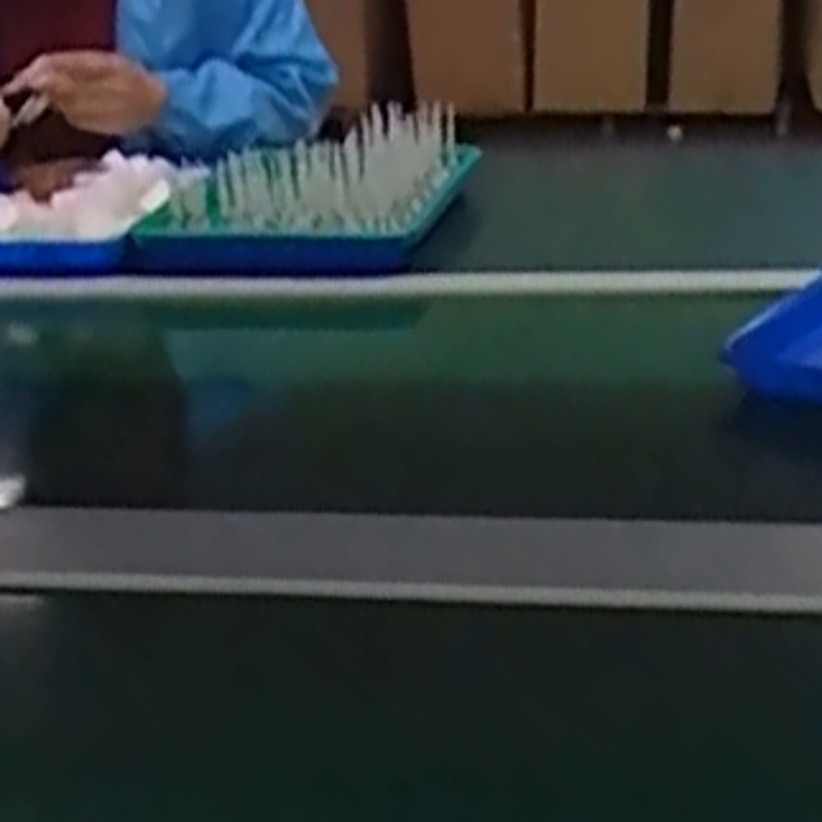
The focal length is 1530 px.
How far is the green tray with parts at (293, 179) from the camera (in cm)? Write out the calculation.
Edge pixels: (132, 233), (453, 107)
True span ≈ 31.3 cm
Span in the image = √((453 - 132)² + (233 - 107)²) = 345 px
Distance from the camera = focal length · true span / span in the image = 1530 · 31.3 / 345 = 138.8 cm
